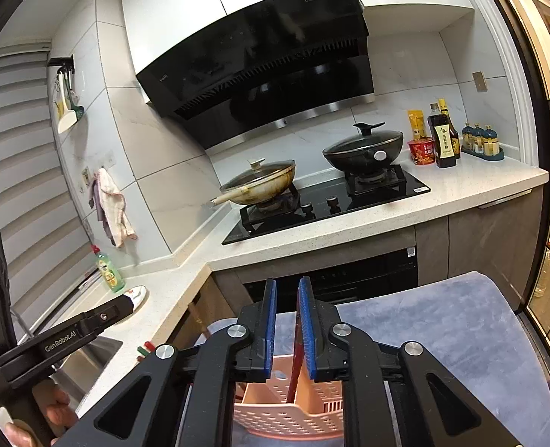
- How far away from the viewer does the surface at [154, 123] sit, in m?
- 0.832 m.
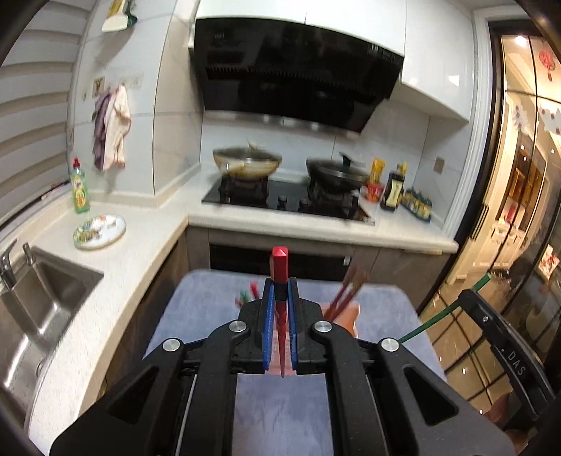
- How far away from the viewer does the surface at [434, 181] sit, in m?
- 1.096 m.
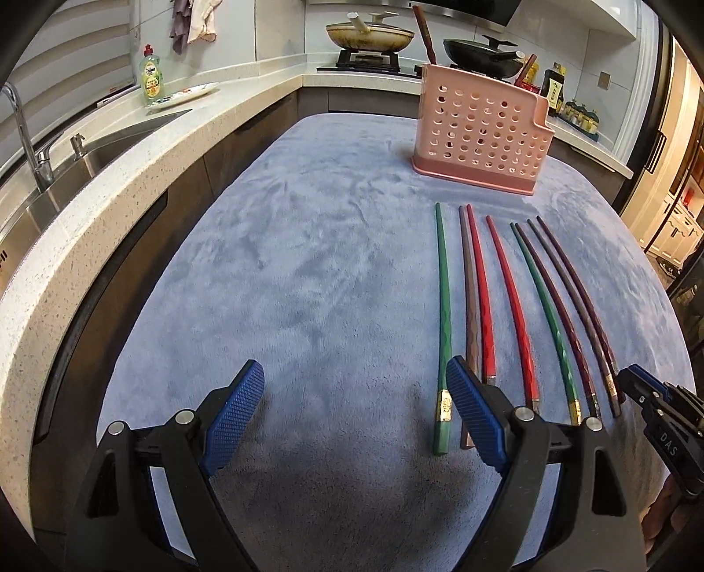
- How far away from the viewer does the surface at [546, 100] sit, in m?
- 0.235 m.
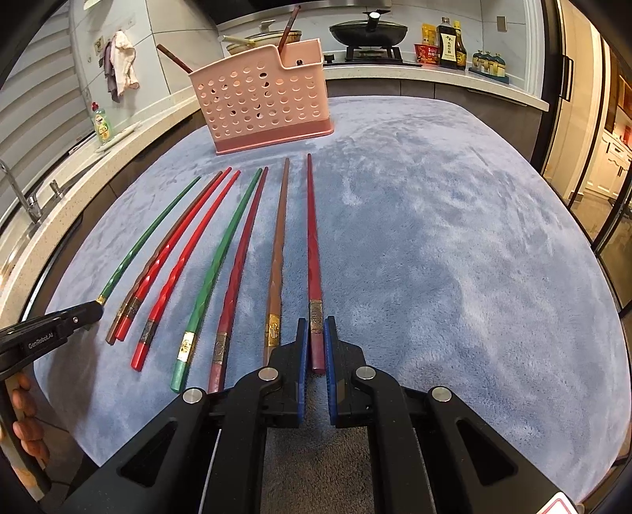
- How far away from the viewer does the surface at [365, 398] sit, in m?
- 0.067 m.
